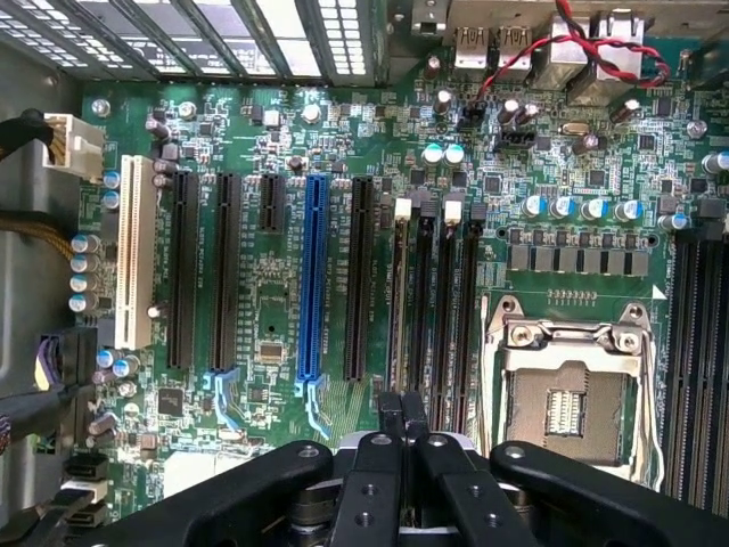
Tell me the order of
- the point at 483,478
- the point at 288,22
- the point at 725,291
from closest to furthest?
1. the point at 483,478
2. the point at 288,22
3. the point at 725,291

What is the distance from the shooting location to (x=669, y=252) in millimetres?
196

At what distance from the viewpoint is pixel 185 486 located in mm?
205

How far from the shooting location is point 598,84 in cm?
17.4

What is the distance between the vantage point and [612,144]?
7.74 inches

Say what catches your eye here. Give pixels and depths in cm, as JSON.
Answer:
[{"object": "CPU socket", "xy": [566, 410], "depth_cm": 19.8}, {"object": "ram", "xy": [400, 296], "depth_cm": 19.7}]

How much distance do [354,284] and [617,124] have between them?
0.446 ft

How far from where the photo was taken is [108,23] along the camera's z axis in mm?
159

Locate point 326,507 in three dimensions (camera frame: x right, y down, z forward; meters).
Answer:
(-0.008, 0.050, 0.098)

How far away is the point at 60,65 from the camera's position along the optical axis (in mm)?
194

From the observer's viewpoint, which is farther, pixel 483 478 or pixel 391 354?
pixel 391 354

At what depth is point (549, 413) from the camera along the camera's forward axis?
19.9 cm

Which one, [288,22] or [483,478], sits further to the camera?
[288,22]

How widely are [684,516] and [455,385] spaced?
12.4 centimetres

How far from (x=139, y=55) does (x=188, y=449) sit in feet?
0.577

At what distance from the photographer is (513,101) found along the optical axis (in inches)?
7.39

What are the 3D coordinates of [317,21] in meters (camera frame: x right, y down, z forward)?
(-0.015, -0.086, 0.148)

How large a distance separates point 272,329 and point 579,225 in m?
0.146
